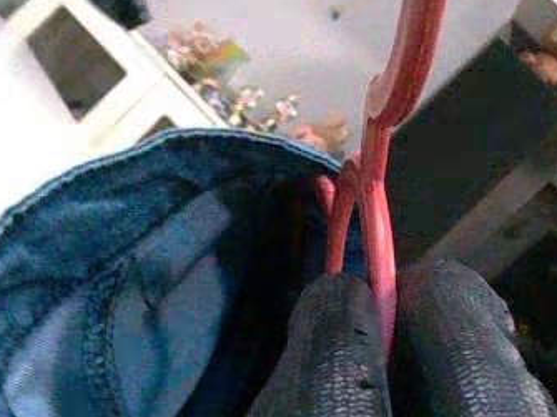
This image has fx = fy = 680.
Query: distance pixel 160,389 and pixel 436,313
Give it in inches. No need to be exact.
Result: 5 in
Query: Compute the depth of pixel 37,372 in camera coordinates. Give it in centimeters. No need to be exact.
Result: 16 cm
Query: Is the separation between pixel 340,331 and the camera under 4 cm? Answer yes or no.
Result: no
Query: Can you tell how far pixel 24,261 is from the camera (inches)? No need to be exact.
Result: 6 in
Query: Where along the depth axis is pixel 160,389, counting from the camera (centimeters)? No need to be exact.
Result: 18 cm
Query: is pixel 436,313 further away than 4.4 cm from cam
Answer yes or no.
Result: yes
